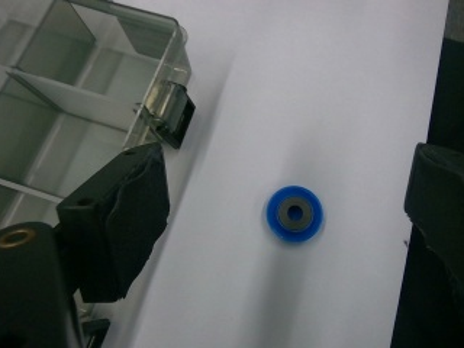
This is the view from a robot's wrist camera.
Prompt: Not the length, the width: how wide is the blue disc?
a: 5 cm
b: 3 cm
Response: b

